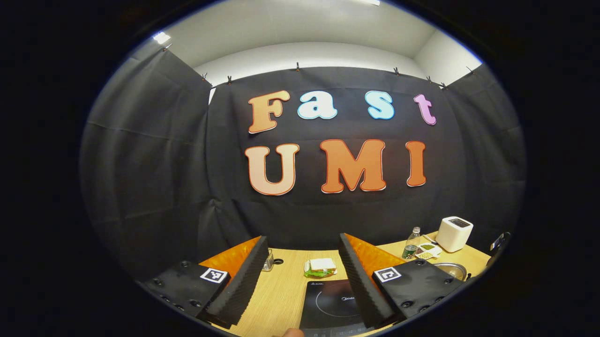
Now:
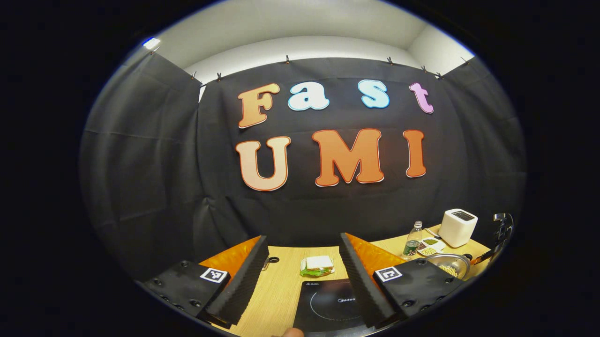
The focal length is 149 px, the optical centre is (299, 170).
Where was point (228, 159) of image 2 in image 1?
[237, 163]
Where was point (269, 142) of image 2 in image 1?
[278, 149]
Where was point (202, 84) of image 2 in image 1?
[212, 86]
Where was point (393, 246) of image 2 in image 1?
[393, 250]
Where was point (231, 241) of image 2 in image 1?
[234, 242]
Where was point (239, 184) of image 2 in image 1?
[246, 187]
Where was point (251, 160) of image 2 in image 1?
[259, 165]
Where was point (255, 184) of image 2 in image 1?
[263, 188]
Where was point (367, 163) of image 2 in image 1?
[371, 172]
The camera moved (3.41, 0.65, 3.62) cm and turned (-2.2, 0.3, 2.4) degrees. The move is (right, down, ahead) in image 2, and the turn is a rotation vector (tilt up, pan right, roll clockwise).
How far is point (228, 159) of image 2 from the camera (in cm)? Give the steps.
Match in image 1: (237, 163)
Lens distortion: small
Without the rotation = (237, 163) rotated by (2.2, -0.3, -2.4) degrees = (236, 160)
Parallax in x = 236 - 228 = 8 px, too small to triangulate
Depth by eye ≈ 86.8 cm
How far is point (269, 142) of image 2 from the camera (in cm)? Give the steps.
Match in image 1: (278, 149)
Lens distortion: small
Without the rotation = (278, 149) rotated by (2.2, -0.3, -2.4) degrees = (276, 144)
Parallax in x = 276 - 269 = 7 px, too small to triangulate
Depth by eye ≈ 81.3 cm
